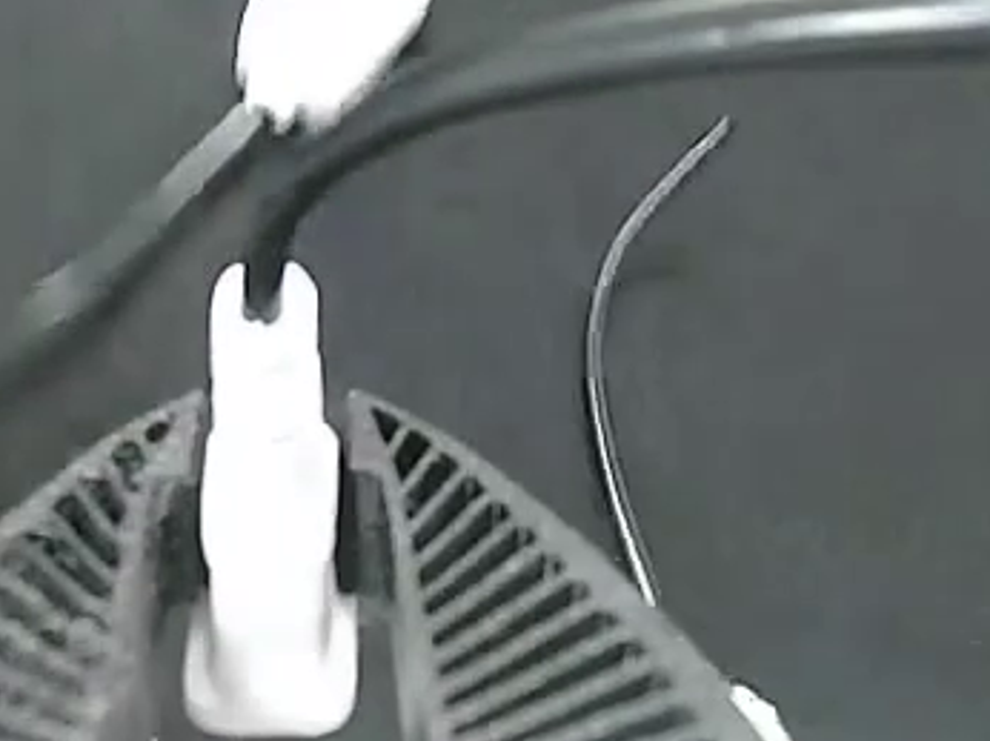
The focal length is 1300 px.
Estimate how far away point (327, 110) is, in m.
0.299
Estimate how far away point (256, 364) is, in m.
0.125
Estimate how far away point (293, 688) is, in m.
0.123
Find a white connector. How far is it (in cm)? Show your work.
Pixel: (276, 642)
Edges: (270, 321), (270, 736)
Size in the image = 736 - 321 = 415 px
True size ≈ 4.0 cm
Depth = focal length * true size / size in the image = 1300 * 4.0 / 415 = 12.5 cm
